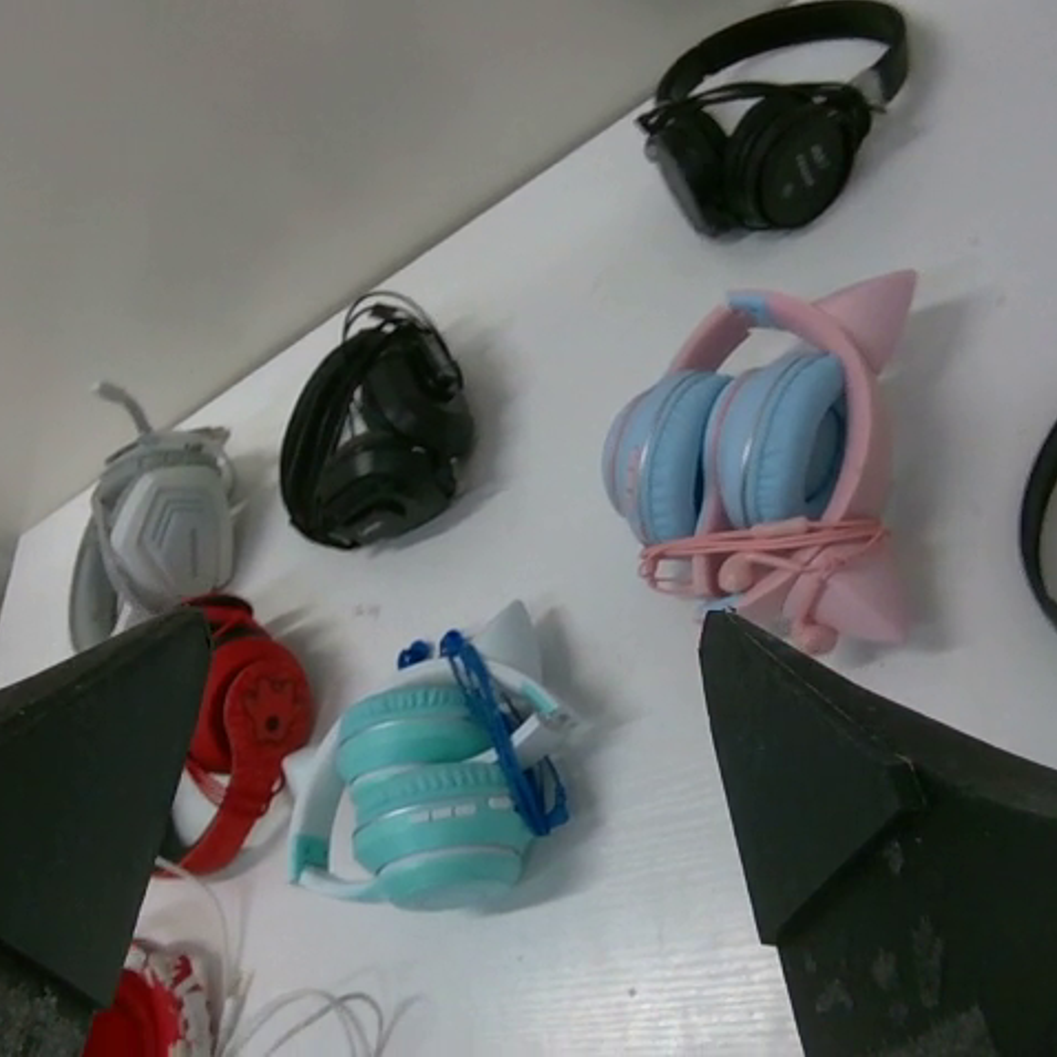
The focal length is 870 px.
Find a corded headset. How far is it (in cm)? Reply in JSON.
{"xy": [158, 542], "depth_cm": 64.2}
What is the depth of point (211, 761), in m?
0.52
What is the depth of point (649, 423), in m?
0.40
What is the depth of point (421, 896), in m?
0.40
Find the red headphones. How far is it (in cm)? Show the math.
Position in the image: (255, 713)
Endpoints: (230, 858), (253, 618)
Size in pixels = √((253 - 230)² + (858 - 618)²) = 241 px
Actual size ≈ 15.0 cm
Depth = focal length × actual size / size in pixels = 870 × 15.0 / 241 = 54.1 cm
